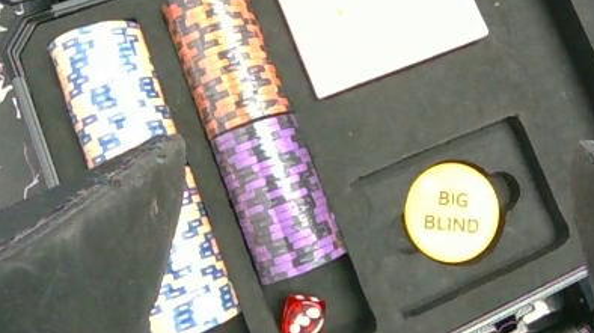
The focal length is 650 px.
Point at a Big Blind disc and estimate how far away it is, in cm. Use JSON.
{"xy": [451, 213], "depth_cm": 32.3}
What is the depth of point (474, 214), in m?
0.325
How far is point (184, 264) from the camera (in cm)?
26.4
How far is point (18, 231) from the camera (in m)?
0.088
